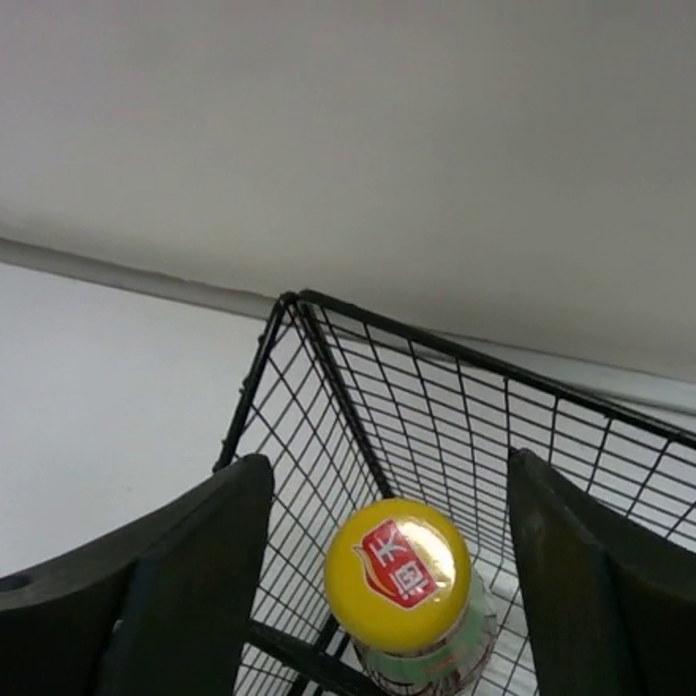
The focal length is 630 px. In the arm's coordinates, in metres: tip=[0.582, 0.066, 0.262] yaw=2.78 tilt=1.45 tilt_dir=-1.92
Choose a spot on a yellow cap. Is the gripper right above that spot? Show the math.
Yellow cap: pixel (396, 568)
Going straight down, the gripper lands at: (447, 644)
Offset right in the picture ≈ 0.002 m
Offset up in the picture ≈ -0.025 m (measured in the arm's xy plane; from this camera angle, the point appears above the landing spot)
Picture right, in the arm's axes = (cos(yaw), sin(yaw)) = (cos(2.78), sin(2.78)) = (-0.935, 0.354)
Picture up, in the arm's axes = (-sin(yaw), cos(yaw)) = (-0.354, -0.935)
Move = offset right · picture right + offset up · picture up = 0.002 · (-0.935, 0.354) + (-0.025) · (-0.354, -0.935) = (0.007, 0.024) m
Goal = tip + move = (0.582, 0.066) + (0.007, 0.024) = (0.589, 0.090) m
Length of the move = √(0.007² + 0.024²) = 0.025 m
Lined up (within 0.02 m)? 0.025 ≥ 0.02, so no
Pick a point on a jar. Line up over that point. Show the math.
Jar: pixel (410, 600)
Going straight down, the gripper lands at: (447, 644)
Offset right in the picture ≈ 0.004 m
Offset up in the picture ≈ -0.031 m (measured in the arm's xy plane; from this camera angle, the point appears above the landing spot)
Picture right, in the arm's axes = (cos(yaw), sin(yaw)) = (cos(2.78), sin(2.78)) = (-0.935, 0.354)
Picture up, in the arm's axes = (-sin(yaw), cos(yaw)) = (-0.354, -0.935)
Move = offset right · picture right + offset up · picture up = 0.004 · (-0.935, 0.354) + (-0.031) · (-0.354, -0.935) = (0.007, 0.030) m
Goal = tip + move = (0.582, 0.066) + (0.007, 0.030) = (0.589, 0.096) m
Length of the move = √(0.007² + 0.030²) = 0.031 m
Lined up before moving (within 0.02 m)? 0.031 ≥ 0.02, so no
